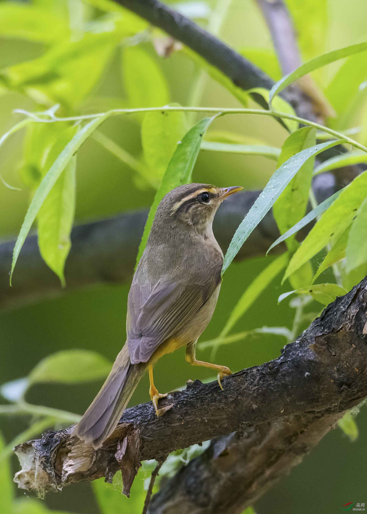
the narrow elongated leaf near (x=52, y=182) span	7 cm
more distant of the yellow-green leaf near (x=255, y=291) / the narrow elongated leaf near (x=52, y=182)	the yellow-green leaf
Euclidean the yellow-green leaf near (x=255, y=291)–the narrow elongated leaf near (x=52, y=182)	10 cm
